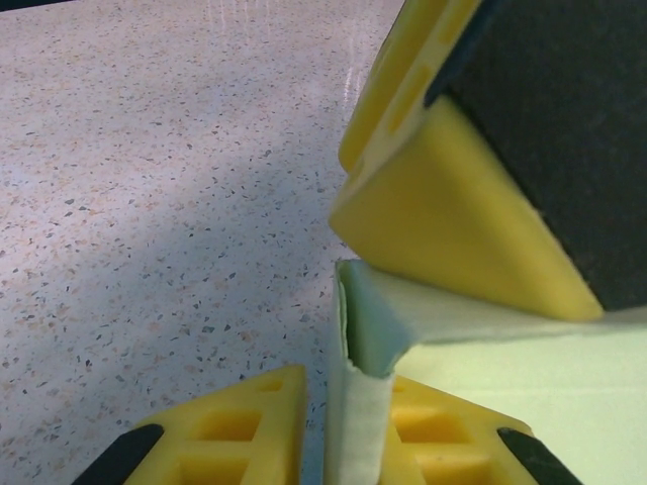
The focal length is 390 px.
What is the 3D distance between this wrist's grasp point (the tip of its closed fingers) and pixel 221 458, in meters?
0.039

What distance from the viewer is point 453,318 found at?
0.174 ft

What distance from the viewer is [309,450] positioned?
0.444ft

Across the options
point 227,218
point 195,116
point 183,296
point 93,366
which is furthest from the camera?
point 195,116

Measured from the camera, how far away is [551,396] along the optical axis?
0.373 feet

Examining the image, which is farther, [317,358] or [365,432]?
[317,358]

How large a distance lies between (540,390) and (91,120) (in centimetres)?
27.3

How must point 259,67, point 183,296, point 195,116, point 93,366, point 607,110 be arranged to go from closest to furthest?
point 607,110
point 93,366
point 183,296
point 195,116
point 259,67

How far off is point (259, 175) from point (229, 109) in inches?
2.79

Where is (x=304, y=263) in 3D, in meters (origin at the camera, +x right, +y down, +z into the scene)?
(-0.009, 0.010, 0.188)

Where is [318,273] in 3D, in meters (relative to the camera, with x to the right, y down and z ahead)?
(-0.002, 0.015, 0.186)

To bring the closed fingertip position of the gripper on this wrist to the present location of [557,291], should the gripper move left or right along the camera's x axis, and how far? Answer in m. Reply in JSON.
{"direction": "right", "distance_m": 0.027}

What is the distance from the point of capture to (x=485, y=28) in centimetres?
3.4

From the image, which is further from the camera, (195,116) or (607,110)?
(195,116)

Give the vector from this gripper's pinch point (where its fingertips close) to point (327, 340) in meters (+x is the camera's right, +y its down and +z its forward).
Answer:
(0.000, 0.007, 0.071)

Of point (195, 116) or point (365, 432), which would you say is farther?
point (195, 116)

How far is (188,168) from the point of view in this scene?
8.83 inches

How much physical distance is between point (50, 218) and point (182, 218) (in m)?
0.063

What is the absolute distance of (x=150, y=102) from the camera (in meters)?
0.264

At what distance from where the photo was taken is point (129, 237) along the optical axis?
187 millimetres

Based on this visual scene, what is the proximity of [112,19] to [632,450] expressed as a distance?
43.9cm

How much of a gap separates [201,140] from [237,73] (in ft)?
0.298

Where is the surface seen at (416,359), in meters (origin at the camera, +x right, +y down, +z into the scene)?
(0.026, 0.034, 0.112)

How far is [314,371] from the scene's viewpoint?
15.4 centimetres

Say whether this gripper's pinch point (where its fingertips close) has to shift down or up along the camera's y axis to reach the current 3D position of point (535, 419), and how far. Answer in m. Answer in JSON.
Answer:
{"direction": "down", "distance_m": 0.018}

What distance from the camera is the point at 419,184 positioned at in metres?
0.046
